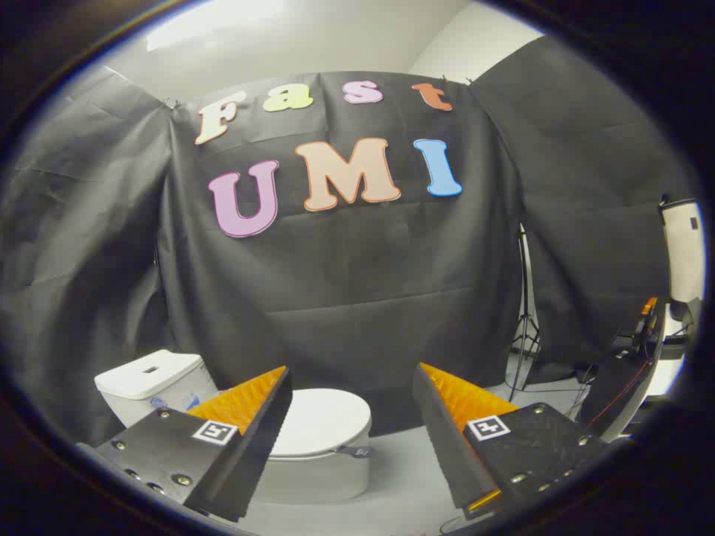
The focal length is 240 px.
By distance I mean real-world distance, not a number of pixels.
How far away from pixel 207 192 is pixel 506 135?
1.439 meters

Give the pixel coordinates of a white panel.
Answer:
[684,254]

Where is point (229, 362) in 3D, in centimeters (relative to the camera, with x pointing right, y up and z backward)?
(-51.4, -42.9, -81.6)

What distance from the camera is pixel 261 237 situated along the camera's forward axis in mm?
859

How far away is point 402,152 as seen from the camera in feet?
2.938

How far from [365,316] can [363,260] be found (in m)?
0.234

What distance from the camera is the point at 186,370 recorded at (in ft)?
1.629

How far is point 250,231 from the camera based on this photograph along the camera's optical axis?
86.1cm

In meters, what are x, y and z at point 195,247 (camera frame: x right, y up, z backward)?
(-0.650, 0.102, -0.826)

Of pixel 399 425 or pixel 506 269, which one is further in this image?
pixel 506 269

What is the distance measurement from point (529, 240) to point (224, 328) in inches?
55.00

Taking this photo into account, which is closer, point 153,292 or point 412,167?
point 153,292

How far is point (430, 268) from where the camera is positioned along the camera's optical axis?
87.5 centimetres

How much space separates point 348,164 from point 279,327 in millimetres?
752

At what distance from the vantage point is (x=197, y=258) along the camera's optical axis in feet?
2.702

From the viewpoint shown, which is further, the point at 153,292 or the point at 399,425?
the point at 399,425

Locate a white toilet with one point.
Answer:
[311, 476]

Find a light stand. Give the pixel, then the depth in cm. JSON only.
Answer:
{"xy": [526, 327], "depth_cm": 96.3}

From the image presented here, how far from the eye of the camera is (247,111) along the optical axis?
0.872 m

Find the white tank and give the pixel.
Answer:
(152,380)

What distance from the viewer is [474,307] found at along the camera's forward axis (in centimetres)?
86.7
